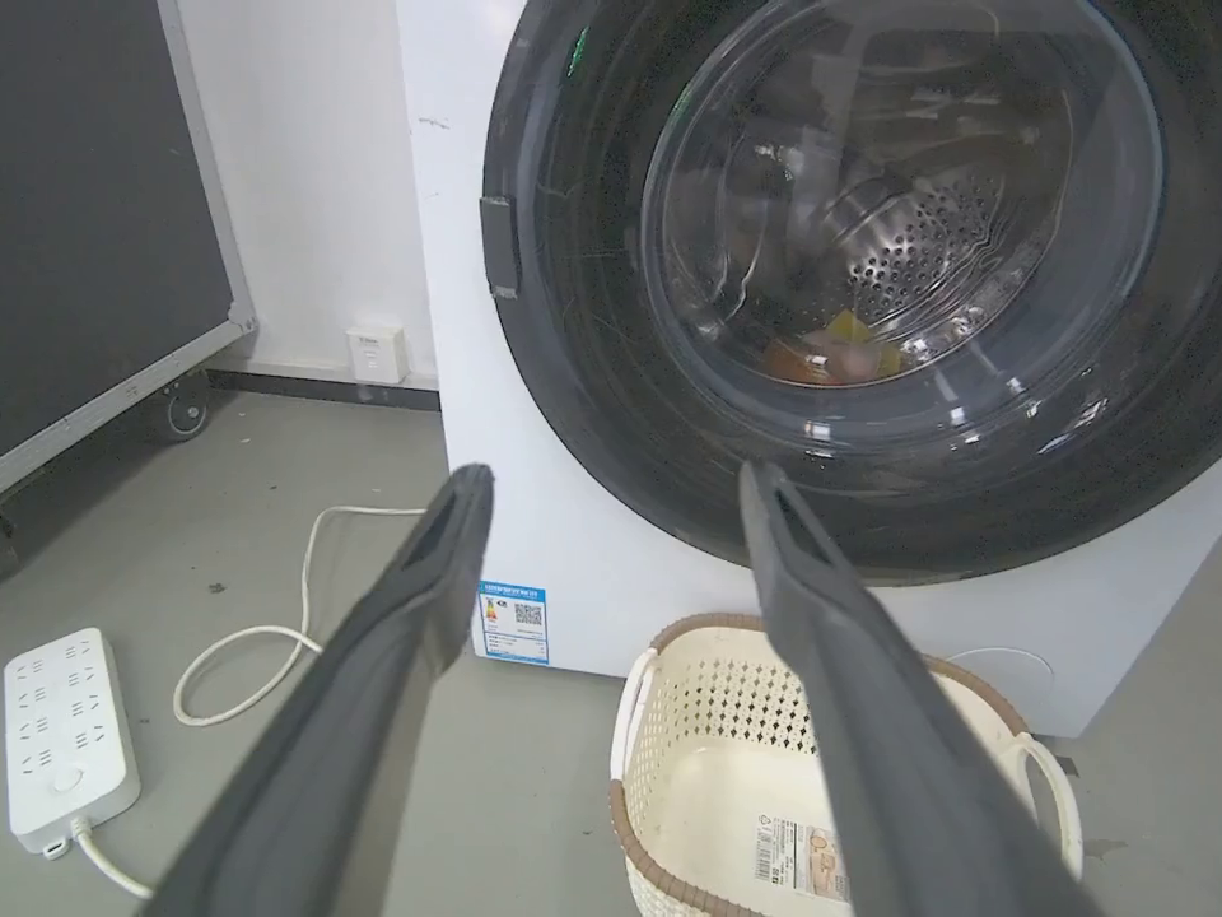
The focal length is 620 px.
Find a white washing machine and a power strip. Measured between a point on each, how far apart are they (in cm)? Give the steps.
White washing machine: pixel (941, 252), depth: about 41.8 cm
Power strip: pixel (70, 766), depth: about 54.3 cm
Difference across the image: about 83.5 cm
Depth difference = 54.3 - 41.8 = 12.5 cm
Straight-line distance = sqrt(difference across the image^2 + depth difference^2) = sqrt(83.5^2 + 12.5^2) = 84.4 cm
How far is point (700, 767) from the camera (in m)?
0.583
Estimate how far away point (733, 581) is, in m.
0.542
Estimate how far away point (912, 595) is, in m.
0.520
